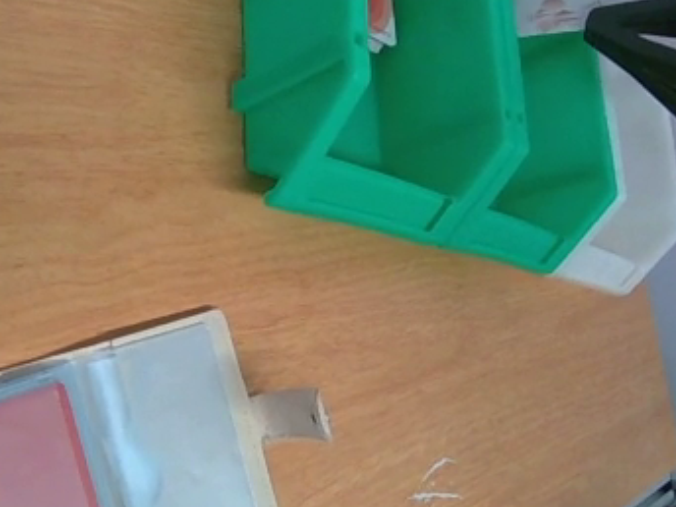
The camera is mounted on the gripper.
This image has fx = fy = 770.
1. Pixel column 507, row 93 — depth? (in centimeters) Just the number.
39.2
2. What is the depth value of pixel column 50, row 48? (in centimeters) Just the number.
28.9
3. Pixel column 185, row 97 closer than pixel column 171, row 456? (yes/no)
No.
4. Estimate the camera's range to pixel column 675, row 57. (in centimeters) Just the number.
39.7
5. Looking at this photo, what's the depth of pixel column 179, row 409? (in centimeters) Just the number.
29.3
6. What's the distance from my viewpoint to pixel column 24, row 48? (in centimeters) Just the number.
28.1
